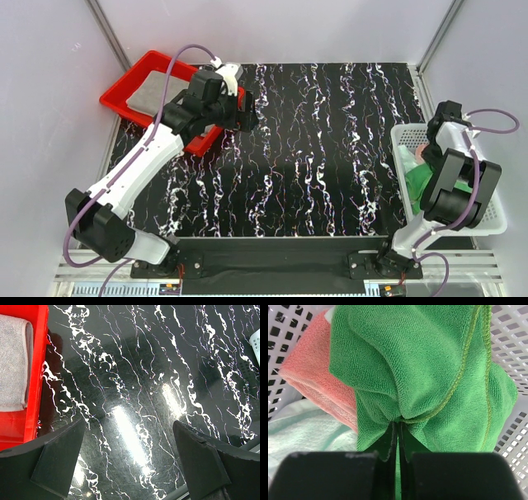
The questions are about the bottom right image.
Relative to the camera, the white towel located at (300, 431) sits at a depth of 0.160 m.
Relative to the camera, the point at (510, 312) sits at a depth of 0.116 m.
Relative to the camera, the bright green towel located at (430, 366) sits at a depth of 0.121 m.
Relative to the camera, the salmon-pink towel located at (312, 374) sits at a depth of 0.130 m.
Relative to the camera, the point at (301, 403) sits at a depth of 0.165 m.
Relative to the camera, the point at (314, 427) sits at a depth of 0.163 m.
